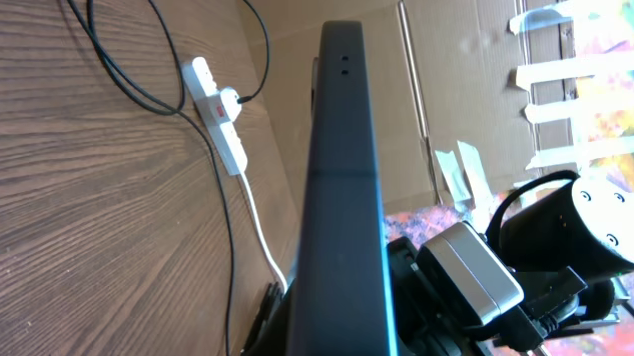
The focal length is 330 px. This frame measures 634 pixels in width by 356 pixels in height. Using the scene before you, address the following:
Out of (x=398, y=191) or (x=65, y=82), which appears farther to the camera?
(x=398, y=191)

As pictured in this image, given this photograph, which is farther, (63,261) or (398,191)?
(398,191)

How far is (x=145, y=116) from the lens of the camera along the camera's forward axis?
388 millimetres

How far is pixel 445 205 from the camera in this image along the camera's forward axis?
1015 millimetres

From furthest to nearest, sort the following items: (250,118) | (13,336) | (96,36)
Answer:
(250,118)
(96,36)
(13,336)

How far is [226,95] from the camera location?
0.523 m

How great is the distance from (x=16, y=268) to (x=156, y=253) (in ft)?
0.467

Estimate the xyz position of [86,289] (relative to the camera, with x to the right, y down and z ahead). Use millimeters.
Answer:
(-185, 90, 260)

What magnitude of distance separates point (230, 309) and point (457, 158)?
78.6cm

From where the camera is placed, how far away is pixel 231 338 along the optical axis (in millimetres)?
60

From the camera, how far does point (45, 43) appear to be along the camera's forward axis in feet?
0.904

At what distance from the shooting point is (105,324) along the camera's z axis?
269 mm

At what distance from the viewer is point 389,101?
0.951 m

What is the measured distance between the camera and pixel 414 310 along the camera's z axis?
18.9 centimetres

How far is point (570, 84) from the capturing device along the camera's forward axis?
2.979 ft

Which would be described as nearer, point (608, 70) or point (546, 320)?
point (546, 320)

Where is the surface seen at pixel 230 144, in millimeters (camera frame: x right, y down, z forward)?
(-150, -58, 567)

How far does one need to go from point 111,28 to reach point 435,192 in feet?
2.965

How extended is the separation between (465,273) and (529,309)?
0.031 m

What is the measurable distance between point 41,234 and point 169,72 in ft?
0.994

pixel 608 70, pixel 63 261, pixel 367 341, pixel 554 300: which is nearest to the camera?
pixel 367 341

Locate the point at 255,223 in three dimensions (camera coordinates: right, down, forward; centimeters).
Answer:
(-12.1, 9.1, 64.8)

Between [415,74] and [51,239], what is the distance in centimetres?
90.4
